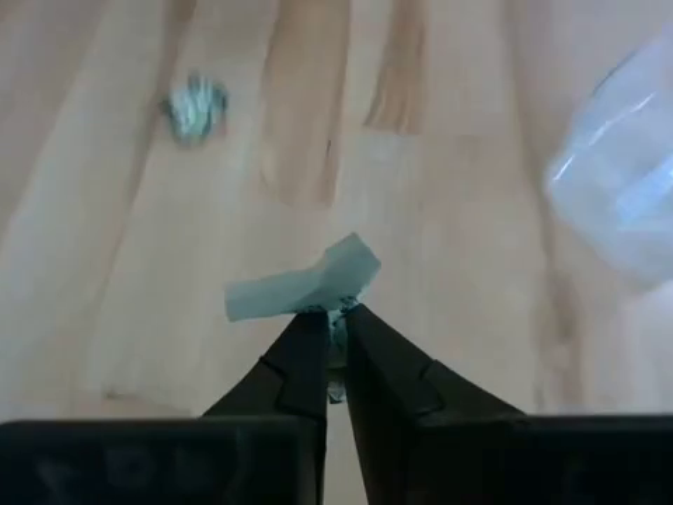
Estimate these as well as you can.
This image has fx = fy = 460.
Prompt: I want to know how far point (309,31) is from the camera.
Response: 9.9 in.

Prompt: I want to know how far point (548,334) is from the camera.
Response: 7.8 in.

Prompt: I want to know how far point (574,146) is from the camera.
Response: 9.7 in.

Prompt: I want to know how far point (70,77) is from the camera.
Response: 8.3 in.

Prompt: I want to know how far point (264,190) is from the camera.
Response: 8.0 in.

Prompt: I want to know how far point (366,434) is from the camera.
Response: 3.3 in.

